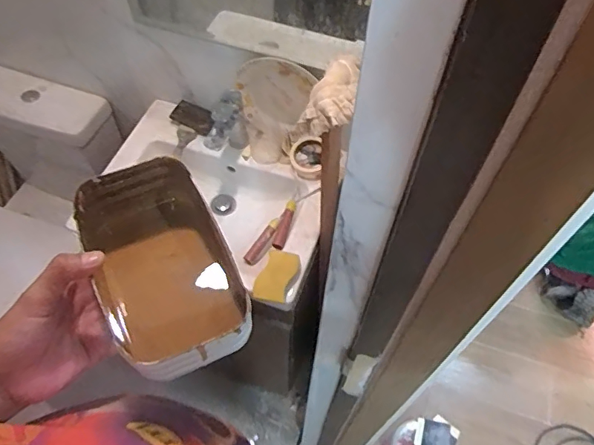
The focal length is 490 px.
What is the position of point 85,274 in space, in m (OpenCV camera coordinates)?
(-0.166, 0.041, 0.386)

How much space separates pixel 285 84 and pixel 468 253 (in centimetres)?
80.5

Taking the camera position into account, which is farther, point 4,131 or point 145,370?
point 4,131

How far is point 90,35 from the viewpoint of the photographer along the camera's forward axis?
129.2cm

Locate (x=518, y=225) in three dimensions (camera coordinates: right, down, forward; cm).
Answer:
(15.2, 0.2, 33.9)

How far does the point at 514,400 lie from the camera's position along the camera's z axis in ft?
5.550

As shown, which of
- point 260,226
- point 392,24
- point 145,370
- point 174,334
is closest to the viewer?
point 392,24

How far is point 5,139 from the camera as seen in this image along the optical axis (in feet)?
5.434

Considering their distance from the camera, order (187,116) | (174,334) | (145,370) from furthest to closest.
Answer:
(187,116) > (174,334) > (145,370)

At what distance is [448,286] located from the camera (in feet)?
1.453

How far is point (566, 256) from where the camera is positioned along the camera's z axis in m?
1.568

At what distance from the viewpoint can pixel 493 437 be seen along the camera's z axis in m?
1.636

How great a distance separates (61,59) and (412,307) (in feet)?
4.294

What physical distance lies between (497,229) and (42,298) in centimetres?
34.1

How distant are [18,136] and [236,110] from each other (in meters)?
0.963

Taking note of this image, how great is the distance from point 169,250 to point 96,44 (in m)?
1.039

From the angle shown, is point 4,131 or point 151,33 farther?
point 4,131

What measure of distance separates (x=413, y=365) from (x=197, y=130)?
0.843 metres

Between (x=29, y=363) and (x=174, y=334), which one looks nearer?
(x=29, y=363)

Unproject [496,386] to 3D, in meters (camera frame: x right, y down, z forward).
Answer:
(0.691, 0.570, 1.710)

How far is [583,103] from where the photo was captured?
0.247 m

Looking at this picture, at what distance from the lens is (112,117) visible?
4.728 feet

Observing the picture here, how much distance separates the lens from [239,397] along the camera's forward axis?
67.66 inches
